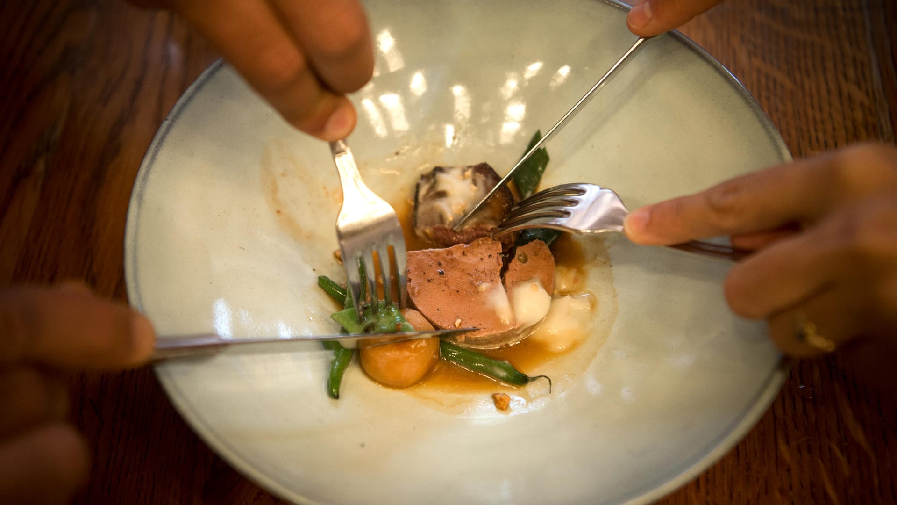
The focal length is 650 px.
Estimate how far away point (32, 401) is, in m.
0.159
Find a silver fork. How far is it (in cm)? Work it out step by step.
Pixel: (590, 217)
Opposite edges: (518, 202), (748, 251)
Apparent size = √((748 - 518)² + (251 - 202)²) = 235 px
Physical size ≈ 9.4 cm
Depth = focal length × physical size / apparent size = 650 × 9.4 / 235 = 26.0 cm
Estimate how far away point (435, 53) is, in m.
0.318
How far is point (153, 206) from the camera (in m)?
0.247
